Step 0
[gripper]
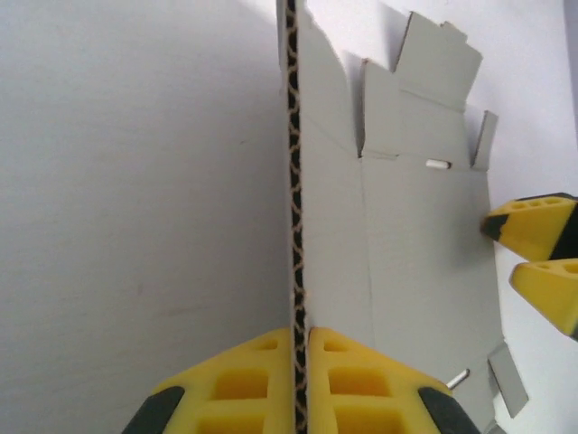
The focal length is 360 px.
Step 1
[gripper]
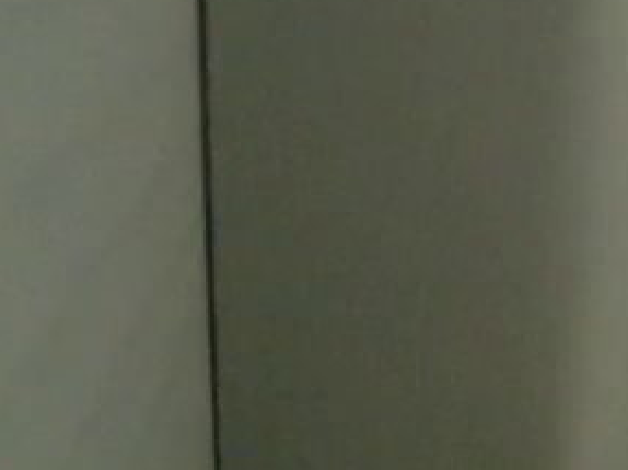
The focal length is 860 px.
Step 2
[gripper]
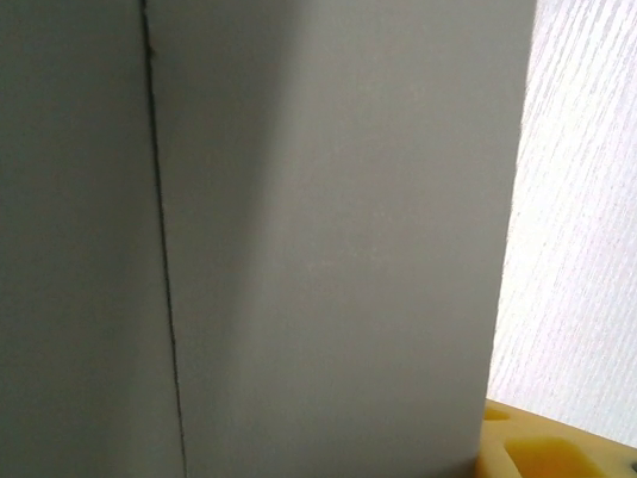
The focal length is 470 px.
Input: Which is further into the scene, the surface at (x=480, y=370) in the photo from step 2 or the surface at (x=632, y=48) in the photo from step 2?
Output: surface at (x=632, y=48) in the photo from step 2
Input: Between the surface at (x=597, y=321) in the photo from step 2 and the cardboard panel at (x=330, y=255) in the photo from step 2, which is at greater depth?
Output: surface at (x=597, y=321) in the photo from step 2
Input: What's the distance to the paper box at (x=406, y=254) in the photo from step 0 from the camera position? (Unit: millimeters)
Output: 193
